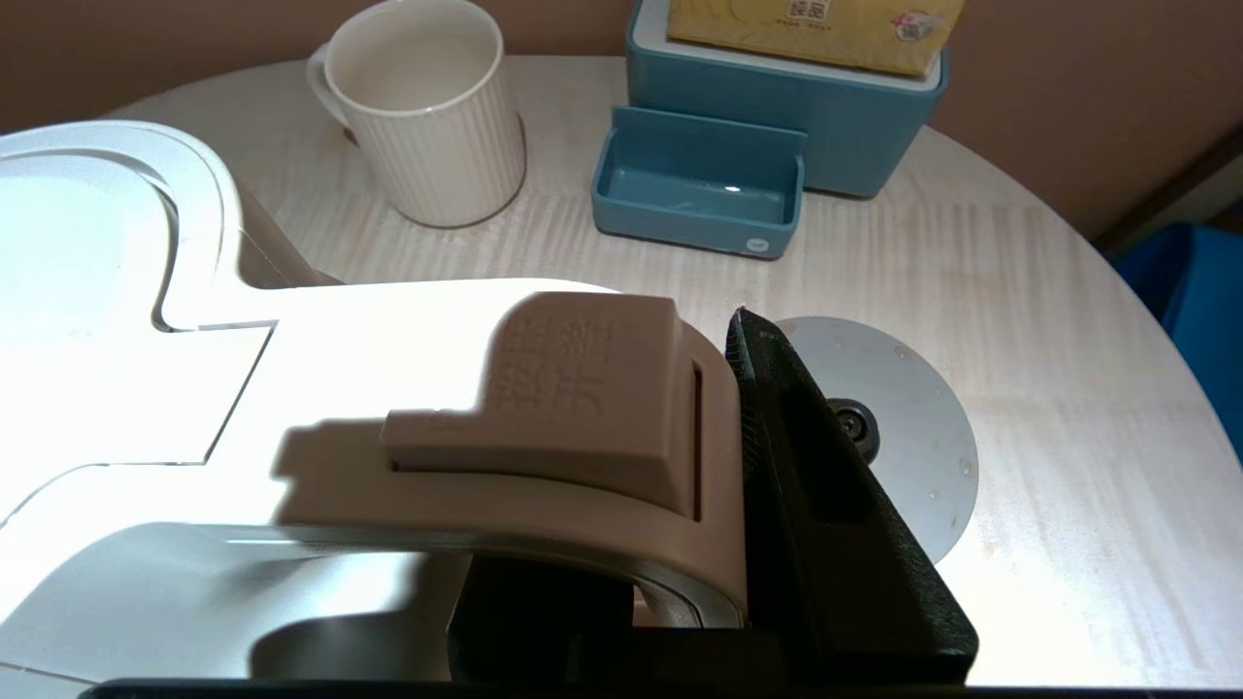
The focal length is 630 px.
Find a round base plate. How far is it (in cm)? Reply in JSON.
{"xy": [902, 428], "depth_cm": 31.7}
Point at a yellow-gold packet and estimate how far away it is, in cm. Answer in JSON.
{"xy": [816, 30], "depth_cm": 30.5}
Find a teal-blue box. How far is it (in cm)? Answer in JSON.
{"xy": [777, 117], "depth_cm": 34.8}
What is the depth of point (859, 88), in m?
0.320
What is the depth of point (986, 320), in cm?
35.6
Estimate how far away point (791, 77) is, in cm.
32.2
